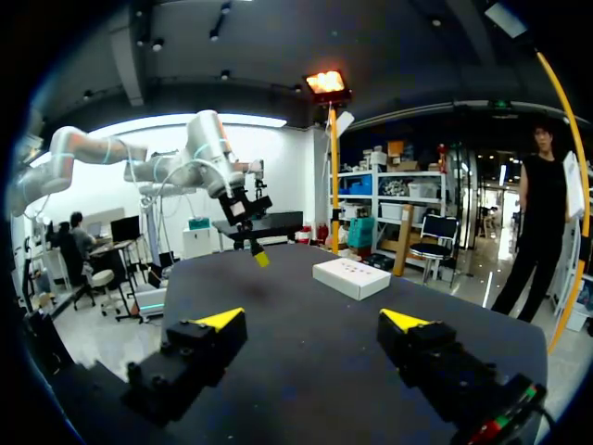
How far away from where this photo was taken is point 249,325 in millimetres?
370

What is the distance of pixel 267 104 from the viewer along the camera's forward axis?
3.000m

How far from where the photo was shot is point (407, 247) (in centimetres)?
235.1

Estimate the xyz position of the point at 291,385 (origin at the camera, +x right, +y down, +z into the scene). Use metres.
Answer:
(-0.027, 0.217, 0.225)

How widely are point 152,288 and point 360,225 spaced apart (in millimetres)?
2766

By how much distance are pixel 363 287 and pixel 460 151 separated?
312.4cm

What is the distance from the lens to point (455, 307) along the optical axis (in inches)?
15.08

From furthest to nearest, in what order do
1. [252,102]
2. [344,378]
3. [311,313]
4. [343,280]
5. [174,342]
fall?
1. [252,102]
2. [343,280]
3. [311,313]
4. [344,378]
5. [174,342]

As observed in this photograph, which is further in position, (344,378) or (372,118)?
(372,118)

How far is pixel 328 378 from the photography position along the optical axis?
0.779ft

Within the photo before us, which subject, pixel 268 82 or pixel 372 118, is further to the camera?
pixel 372 118

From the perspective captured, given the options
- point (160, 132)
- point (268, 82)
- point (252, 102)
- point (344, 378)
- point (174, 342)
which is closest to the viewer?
point (174, 342)

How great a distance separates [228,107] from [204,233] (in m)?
2.262

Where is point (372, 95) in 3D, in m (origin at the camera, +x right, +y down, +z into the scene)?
(1.025, -2.361, 2.455)

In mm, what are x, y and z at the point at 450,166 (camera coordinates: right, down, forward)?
(1908, -967, 1993)

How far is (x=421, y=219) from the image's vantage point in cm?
236.1

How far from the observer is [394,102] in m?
2.452

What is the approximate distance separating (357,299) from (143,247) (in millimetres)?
2694

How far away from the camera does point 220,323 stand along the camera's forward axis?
0.083 metres

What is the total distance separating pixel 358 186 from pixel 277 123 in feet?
6.246

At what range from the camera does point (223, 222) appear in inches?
88.83

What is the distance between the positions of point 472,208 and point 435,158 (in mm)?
1532

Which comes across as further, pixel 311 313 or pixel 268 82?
pixel 268 82
